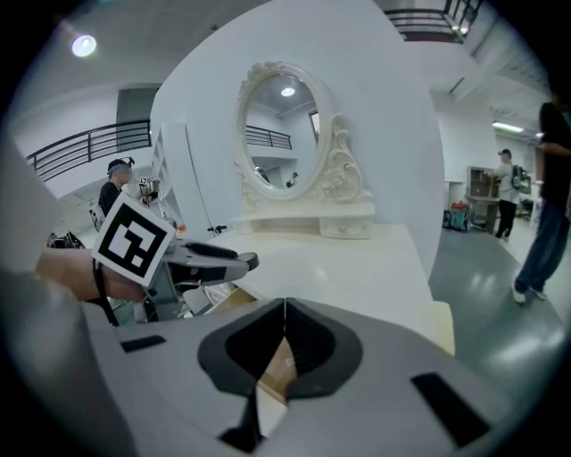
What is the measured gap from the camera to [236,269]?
181mm

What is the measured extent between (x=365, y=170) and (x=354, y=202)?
128mm

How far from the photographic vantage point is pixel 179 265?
0.12 m

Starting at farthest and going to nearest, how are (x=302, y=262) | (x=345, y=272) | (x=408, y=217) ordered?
1. (x=408, y=217)
2. (x=302, y=262)
3. (x=345, y=272)

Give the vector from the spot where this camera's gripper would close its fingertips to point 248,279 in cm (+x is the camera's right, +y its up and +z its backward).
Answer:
(-10.0, -8.5, -22.8)

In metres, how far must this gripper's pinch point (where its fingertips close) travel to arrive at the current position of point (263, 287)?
0.21

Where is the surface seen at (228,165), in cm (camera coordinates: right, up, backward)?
(-39.7, 41.3, -80.0)

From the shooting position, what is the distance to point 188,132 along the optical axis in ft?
3.10

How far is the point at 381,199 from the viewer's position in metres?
0.44

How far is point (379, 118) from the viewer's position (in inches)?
13.21

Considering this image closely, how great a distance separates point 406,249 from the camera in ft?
0.92

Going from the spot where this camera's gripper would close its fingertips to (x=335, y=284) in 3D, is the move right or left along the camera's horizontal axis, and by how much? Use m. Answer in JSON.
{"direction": "right", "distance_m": 0.101}

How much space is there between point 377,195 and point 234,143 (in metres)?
0.77

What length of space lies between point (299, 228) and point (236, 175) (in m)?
0.53

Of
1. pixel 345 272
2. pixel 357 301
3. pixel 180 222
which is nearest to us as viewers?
pixel 357 301

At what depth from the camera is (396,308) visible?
158 mm

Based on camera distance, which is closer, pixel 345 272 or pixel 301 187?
pixel 345 272

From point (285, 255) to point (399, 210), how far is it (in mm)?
446

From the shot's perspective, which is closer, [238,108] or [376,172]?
[376,172]

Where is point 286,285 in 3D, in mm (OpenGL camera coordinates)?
(-4, -128, -286)

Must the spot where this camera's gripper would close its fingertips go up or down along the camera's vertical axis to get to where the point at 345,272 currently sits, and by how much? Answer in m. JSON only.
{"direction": "down", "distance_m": 0.047}

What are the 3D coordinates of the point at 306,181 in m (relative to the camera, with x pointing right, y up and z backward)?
(0.073, 0.191, -0.535)

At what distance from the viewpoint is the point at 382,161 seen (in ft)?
1.28

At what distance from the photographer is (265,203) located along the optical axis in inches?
28.46

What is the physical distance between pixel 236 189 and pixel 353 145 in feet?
2.37

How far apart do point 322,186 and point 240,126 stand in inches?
22.81

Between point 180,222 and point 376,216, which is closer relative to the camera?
point 376,216
